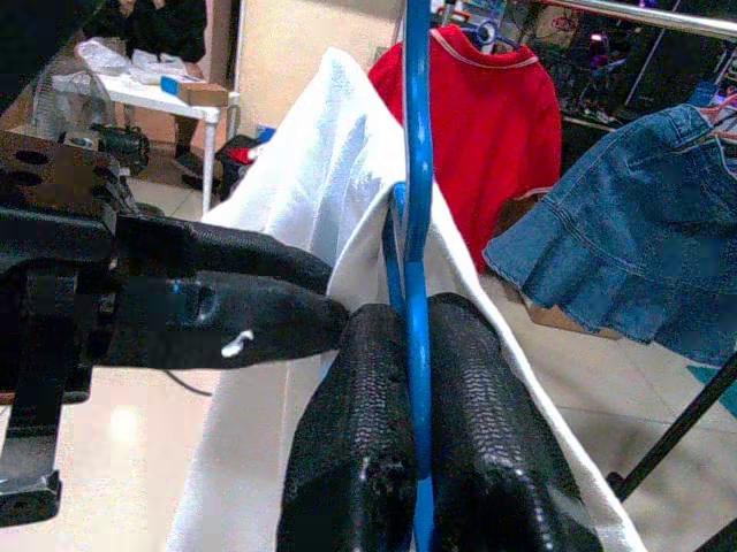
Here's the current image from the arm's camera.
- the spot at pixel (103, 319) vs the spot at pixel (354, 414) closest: the spot at pixel (354, 414)
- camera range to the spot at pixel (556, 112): 0.875m
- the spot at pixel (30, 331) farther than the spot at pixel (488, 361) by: 0.026m
